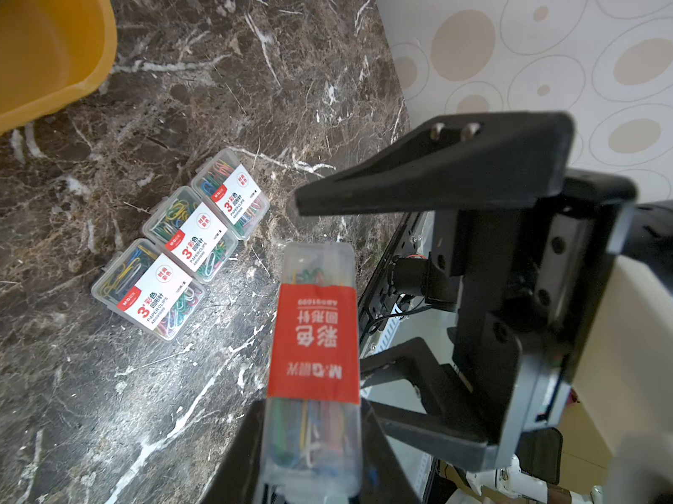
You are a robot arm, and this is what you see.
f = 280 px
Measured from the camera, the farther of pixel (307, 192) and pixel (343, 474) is pixel (307, 192).
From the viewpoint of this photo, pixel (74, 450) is 7 inches away.
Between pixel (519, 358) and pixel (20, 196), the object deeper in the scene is pixel (20, 196).
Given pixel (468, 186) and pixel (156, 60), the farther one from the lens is pixel (156, 60).
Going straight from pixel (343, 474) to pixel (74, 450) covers 10 inches.
